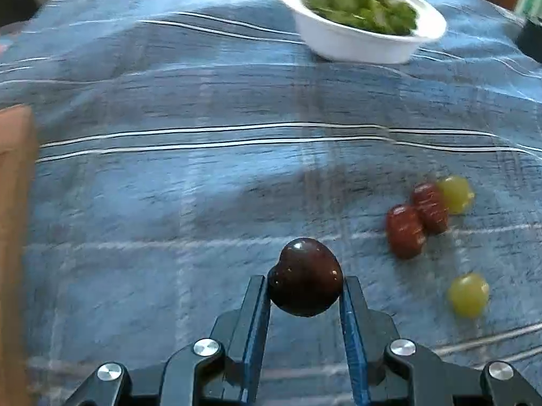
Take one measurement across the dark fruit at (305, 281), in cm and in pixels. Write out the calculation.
True size: about 2.8 cm
Opposite edges: (288, 312), (326, 246)
Size in the image = sqrt((326 - 288)^2 + (312 - 246)^2) = 76 px
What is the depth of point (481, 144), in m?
0.23
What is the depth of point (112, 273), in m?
0.15
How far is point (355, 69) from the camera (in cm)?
24.6
